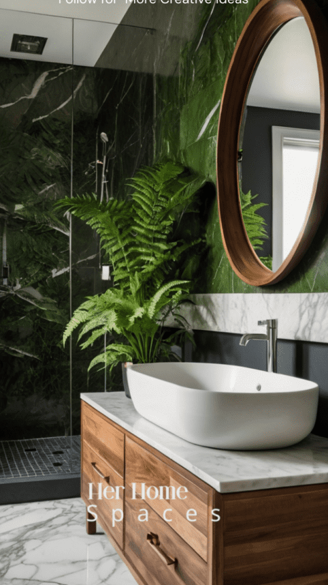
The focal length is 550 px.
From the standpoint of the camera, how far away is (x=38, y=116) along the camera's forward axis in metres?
3.06

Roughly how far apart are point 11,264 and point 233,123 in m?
1.65

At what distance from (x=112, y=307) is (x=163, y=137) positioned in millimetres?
965

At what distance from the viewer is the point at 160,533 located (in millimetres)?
1275

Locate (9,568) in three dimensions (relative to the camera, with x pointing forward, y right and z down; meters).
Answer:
(1.91, -0.54, 0.97)

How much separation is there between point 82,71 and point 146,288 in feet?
4.97

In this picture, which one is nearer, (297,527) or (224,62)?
(297,527)

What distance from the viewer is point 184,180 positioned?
227 centimetres

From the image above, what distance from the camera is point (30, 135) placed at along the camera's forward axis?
305 centimetres

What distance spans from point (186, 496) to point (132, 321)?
3.30 ft

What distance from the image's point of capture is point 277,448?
1.19m

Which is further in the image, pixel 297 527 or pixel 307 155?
pixel 307 155

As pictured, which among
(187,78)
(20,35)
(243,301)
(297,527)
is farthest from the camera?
(20,35)

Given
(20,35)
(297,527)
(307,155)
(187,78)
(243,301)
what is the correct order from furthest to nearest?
(20,35), (187,78), (243,301), (307,155), (297,527)

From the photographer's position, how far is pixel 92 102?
313 centimetres

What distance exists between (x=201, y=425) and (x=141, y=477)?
0.35 meters

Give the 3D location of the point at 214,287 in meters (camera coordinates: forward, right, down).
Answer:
(2.09, 0.19, -0.02)

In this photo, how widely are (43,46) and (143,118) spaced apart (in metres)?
0.71

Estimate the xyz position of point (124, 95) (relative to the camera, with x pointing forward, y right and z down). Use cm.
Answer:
(300, -22, -107)

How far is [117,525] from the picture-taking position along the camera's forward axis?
1625 mm

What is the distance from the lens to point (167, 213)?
88.6 inches

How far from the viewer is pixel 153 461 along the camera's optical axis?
1.32 m

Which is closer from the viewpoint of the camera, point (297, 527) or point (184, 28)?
point (297, 527)
